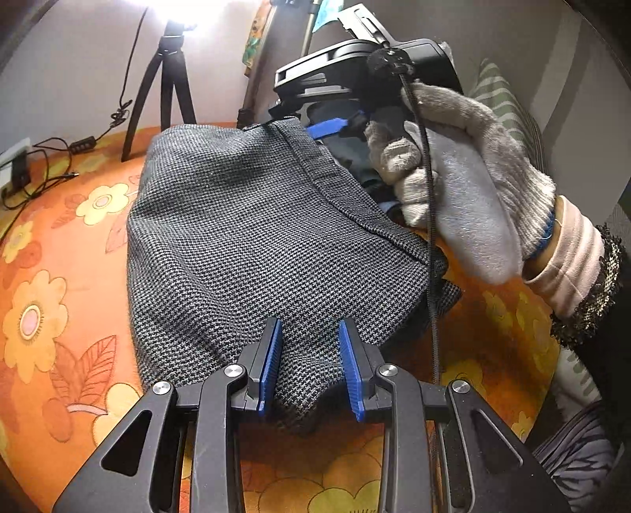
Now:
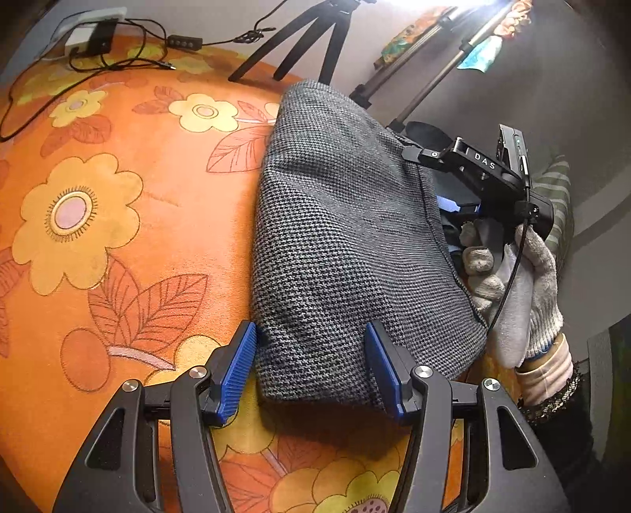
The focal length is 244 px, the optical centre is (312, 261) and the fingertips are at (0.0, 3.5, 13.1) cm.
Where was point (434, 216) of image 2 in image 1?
[322, 173]
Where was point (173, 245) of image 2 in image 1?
[91, 320]
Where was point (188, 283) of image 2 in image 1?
[103, 345]
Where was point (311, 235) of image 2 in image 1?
[156, 271]
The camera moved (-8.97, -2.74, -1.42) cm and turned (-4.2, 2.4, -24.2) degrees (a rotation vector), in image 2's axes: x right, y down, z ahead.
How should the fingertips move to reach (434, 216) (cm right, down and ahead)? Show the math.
Match in image 1: (322, 173)
Lens distortion: too large to triangulate
Depth ~ 23.8 cm
Right of the camera ~ 13.3 cm
Down from the camera ~ -5.0 cm
Offset = (right, down, depth) - fingertips = (13.3, -5.0, 23.8) - (0.0, 3.5, 13.1) = (13.3, -8.5, 10.7) cm
Is that point where the fingertips would close? no
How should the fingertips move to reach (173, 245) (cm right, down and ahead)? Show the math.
Match in image 1: (91, 320)
Lens distortion: too large to triangulate
Depth ~ 12.9 cm
Right of the camera ~ -8.3 cm
Down from the camera ~ -1.0 cm
Offset = (right, down, depth) - fingertips = (-8.3, -1.0, 12.9) - (0.0, 3.5, 13.1) = (-8.3, -4.5, -0.2) cm
Is that point where the fingertips would close? no
